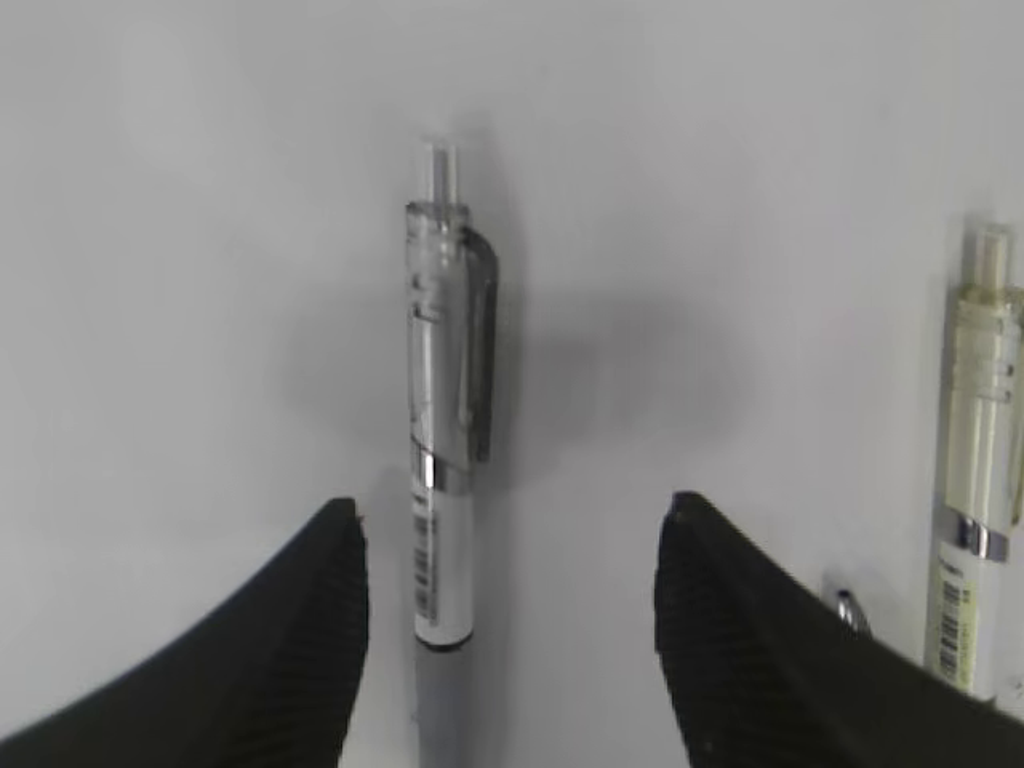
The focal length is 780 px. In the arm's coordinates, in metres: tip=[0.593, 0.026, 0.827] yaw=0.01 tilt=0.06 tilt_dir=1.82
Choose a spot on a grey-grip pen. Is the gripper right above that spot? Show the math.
Grey-grip pen: at (442, 464)
Where the gripper would land: (506, 424)
Error right in the picture ≈ -0.011 m
Error up in the picture ≈ -0.004 m
Picture right, in the arm's axes = (cos(yaw), sin(yaw)) = (cos(0.01), sin(0.01)) = (1.000, 0.010)
Picture up, in the arm's axes = (-sin(yaw), cos(yaw)) = (-0.010, 1.000)
Move = error right · picture right + error up · picture up = -0.011 · (1.000, 0.010) + (-0.004) · (-0.010, 1.000) = (-0.011, -0.004) m
Goal = tip + move = (0.593, 0.026) + (-0.011, -0.004) = (0.582, 0.022) m
Distance to move = √((-0.011)² + (-0.004)²) = 0.012 m
Lined up (within 0.02 m)? 0.012 < 0.02, so yes
